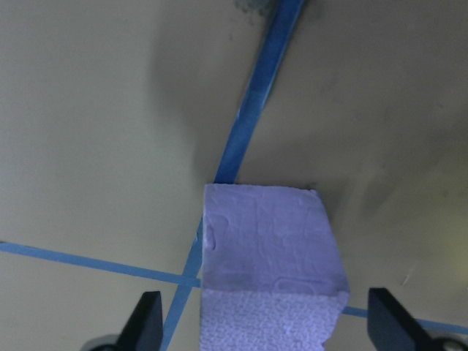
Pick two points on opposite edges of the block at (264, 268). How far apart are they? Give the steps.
Real span ~ 5.7 cm
Opposite edges: (202, 267), (344, 270)
Apparent span = sqrt((344 - 202)**2 + (270 - 267)**2) = 142 px
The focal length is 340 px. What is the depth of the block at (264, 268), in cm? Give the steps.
Distance = focal length * real span / apparent span = 340 * 5.7 / 142 = 13.6 cm
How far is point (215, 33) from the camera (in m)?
0.130
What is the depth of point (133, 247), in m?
0.206
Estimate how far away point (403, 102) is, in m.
0.147
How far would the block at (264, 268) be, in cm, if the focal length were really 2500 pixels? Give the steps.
Distance = focal length * real span / apparent span = 2500 * 5.7 / 142 = 100.4 cm
